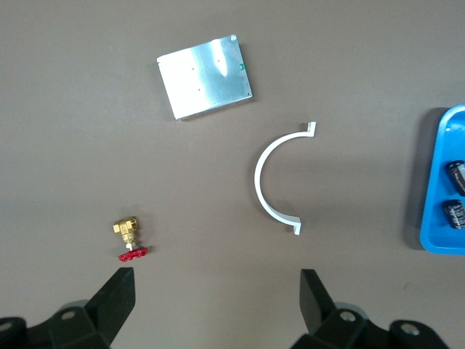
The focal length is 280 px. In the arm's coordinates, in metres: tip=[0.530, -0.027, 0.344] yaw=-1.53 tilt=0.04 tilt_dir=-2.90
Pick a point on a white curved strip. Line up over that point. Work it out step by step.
White curved strip: at (293, 221)
Spot straight below the gripper: (227, 186)
Gap right in the image ≈ 0.116 m
Gap up in the image ≈ -0.062 m
Image right, in the arm's axes = (cos(yaw), sin(yaw)) = (cos(-1.53), sin(-1.53)) = (0.041, -0.999)
Image up, in the arm's axes = (-sin(yaw), cos(yaw)) = (0.999, 0.041)
Move = gap right × image right + gap up × image up = 0.116 × (0.041, -0.999) + (-0.062) × (0.999, 0.041) = (-0.057, -0.118) m
Target = tip + move = (0.530, -0.027) + (-0.057, -0.118) = (0.473, -0.145) m
Distance to move = √((-0.057)² + (-0.118)²) = 0.131 m
Lined up before the move (within 0.02 m)? 0.131 ≥ 0.02, so no
